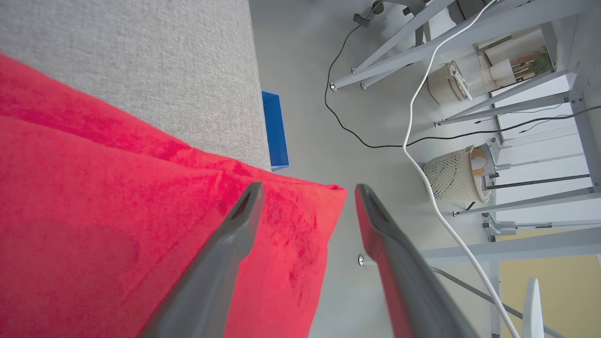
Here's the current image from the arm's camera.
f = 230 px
1. Estimate depth: the point at 46,22.
Options: 0.114 meters | 0.192 meters | 0.323 meters
0.114 meters
